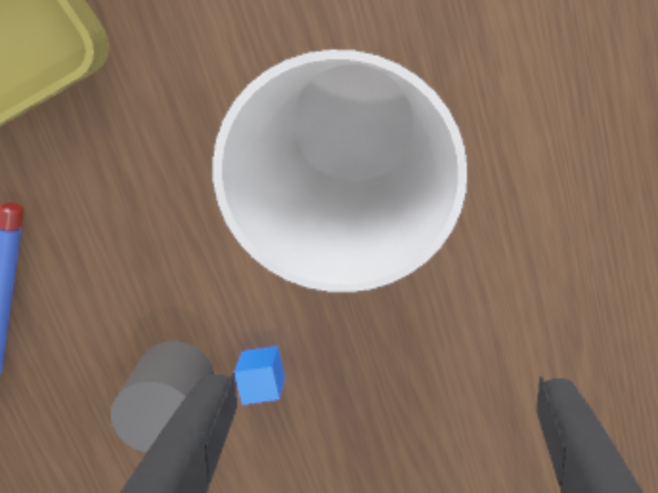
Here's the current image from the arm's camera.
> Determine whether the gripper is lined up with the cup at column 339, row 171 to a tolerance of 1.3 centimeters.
no
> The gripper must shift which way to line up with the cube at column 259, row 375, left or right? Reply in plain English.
To line up with the cube at column 259, row 375, the gripper must shift left.
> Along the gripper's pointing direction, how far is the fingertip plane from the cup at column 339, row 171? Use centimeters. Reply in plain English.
Depth-wise, along the approach, the cup at column 339, row 171 lies in front of the fingers by 18 centimeters.
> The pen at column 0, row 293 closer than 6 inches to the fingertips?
no
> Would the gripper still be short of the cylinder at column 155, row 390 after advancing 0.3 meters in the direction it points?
no
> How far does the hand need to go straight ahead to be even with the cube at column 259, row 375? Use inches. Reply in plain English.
In the pointing direction, the distance still to close between the jaws and the cube at column 259, row 375 is 6 inches.
